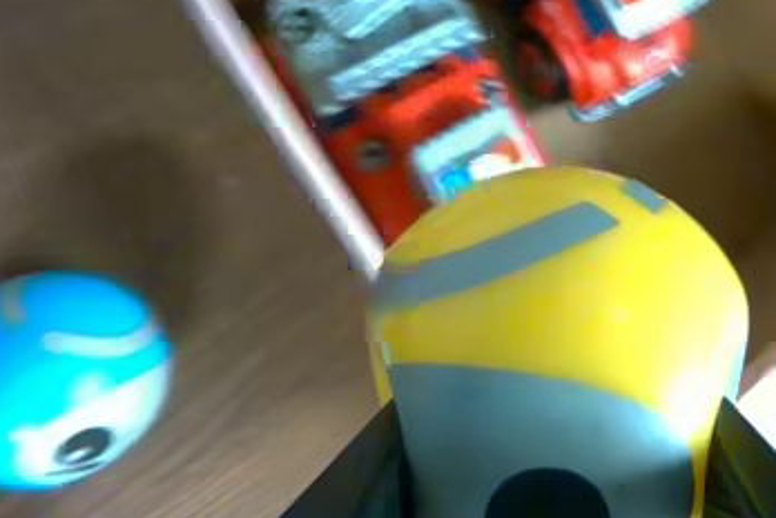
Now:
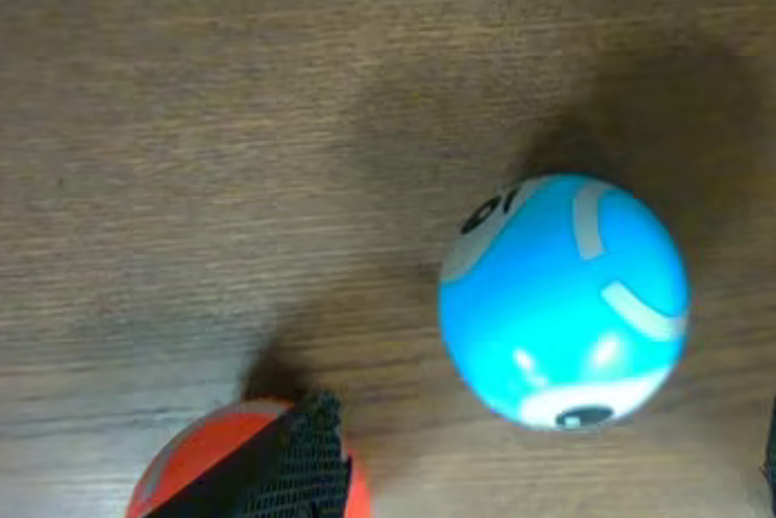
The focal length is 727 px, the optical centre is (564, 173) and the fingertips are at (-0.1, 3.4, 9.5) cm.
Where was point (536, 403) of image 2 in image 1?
[30, 457]
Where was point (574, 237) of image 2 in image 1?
[12, 323]
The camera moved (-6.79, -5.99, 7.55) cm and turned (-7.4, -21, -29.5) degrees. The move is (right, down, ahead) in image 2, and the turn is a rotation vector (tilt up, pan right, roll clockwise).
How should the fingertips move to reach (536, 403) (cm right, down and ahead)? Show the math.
Match in image 1: (30, 457)
Lens distortion: small
Corrected for the turn = (30, 457) rotated by (7.4, 21, 29.5) degrees = (330, 137)
Disparity in y = 137 − 403 = -266 px
Pixels from centre = 137 − 173 = -36 px
Depth = (focal length × move down − pixels from centre × move ahead) ÷ disparity = (727 × (-5.99) − (-36) × 7.55) ÷ (-266) = (-4354.73 − (-271.8)) ÷ (-266) = -4082.93 ÷ (-266) = 15.3 cm
Right of the camera = (x − centre x) × depth ÷ focal length = (536 − 564) × 15.3 ÷ 727 = -0.6 cm
Down from the camera = (y − centre y) × depth ÷ focal length = (403 − 173) × 15.3 ÷ 727 = 4.8 cm
From the fingertips = (right, down, depth) − fingertips = (-0.6, 4.8, 15.3) − (-0.1, 3.4, 9.5) = (-0.5, 1.4, 5.8) cm
Would the fingertips close on that exact spot? no
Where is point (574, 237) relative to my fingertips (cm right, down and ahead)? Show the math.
Match in image 1: (12, 323)
Lens distortion: small
Corrected for the turn = (12, 323) rotated by (7.4, 21, 29.5) degrees = (363, 33)
Disparity in x = 363 − 574 = -211 px
Pixels from centre = 363 − 564 = -201 px
Depth = (focal length × move right − pixels from centre × move ahead) ÷ disparity = (727 × (-6.79) − (-201) × 7.55) ÷ (-211) = (-4936.33 − (-1517.55)) ÷ (-211) = -3418.78 ÷ (-211) = 16.2 cm
Right of the camera = (x − centre x) × depth ÷ focal length = (574 − 564) × 16.2 ÷ 727 = 0.2 cm
Down from the camera = (y − centre y) × depth ÷ focal length = (237 − 173) × 16.2 ÷ 727 = 1.4 cm
From the fingertips = (right, down, depth) − fingertips = (0.2, 1.4, 16.2) − (-0.1, 3.4, 9.5) = (0.3, -2.0, 6.7) cm
Would the fingertips close on that exact spot? no
